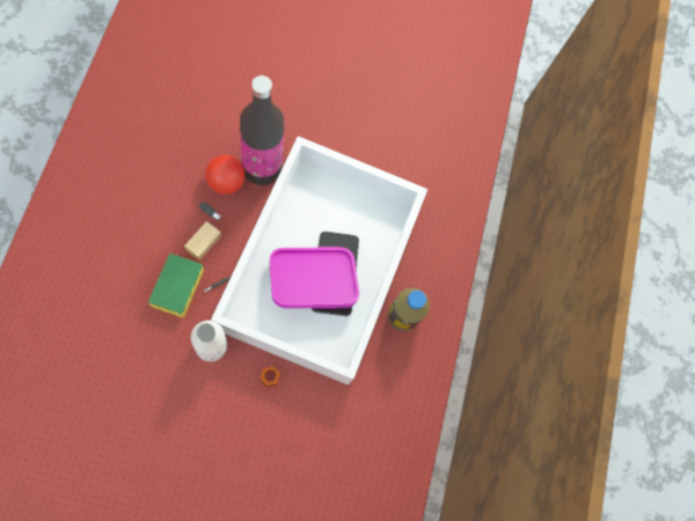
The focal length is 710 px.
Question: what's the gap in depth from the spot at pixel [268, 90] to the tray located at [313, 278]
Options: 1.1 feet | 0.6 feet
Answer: 0.6 feet

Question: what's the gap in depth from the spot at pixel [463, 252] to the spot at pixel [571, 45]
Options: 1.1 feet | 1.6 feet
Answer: 1.6 feet

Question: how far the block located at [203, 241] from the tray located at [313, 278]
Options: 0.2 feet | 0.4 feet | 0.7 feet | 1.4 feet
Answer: 0.7 feet

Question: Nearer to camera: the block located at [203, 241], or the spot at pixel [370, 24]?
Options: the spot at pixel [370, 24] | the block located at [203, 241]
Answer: the block located at [203, 241]

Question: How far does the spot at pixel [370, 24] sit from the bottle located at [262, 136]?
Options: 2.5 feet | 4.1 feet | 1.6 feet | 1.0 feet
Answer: 1.6 feet

